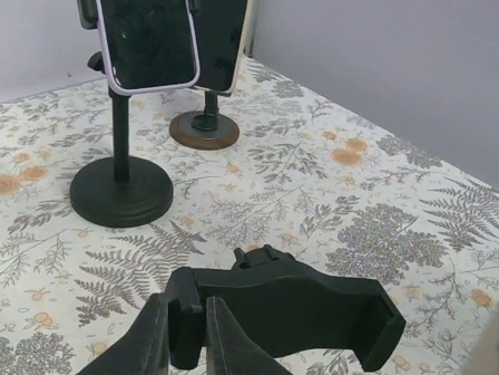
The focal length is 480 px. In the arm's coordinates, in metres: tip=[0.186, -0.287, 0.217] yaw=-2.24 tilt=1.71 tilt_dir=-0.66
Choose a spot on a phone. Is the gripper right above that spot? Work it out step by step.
Phone: pixel (145, 7)
Where the gripper would land: (191, 307)
Error right in the picture ≈ -0.040 m
Error up in the picture ≈ 0.294 m
Picture right, in the arm's axes = (cos(yaw), sin(yaw)) = (cos(-2.24), sin(-2.24)) = (-0.620, -0.784)
Picture up, in the arm's axes = (-sin(yaw), cos(yaw)) = (0.784, -0.620)
Move = error right × picture right + error up × picture up = -0.040 × (-0.620, -0.784) + 0.294 × (0.784, -0.620) = (0.255, -0.151) m
New position = tip + move = (0.186, -0.287) + (0.255, -0.151) = (0.441, -0.438) m
Distance to move = √(0.255² + (-0.151)²) = 0.296 m
Lined up (within 0.02 m)? 0.296 ≥ 0.02, so no
